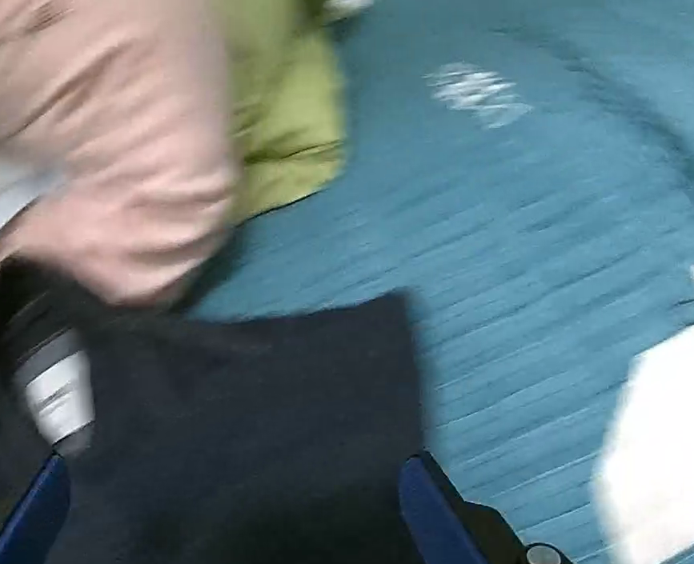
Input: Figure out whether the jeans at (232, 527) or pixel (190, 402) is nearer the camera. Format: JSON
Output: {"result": "jeans at (232, 527)"}
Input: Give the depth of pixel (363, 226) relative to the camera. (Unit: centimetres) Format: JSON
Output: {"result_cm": 29.7}
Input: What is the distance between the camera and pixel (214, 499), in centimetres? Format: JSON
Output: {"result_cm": 21.9}
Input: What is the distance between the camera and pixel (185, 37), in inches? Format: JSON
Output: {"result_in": 9.8}
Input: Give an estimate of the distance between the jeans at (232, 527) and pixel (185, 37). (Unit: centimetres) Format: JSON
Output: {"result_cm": 26.1}
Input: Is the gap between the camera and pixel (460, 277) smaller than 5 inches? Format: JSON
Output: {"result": false}
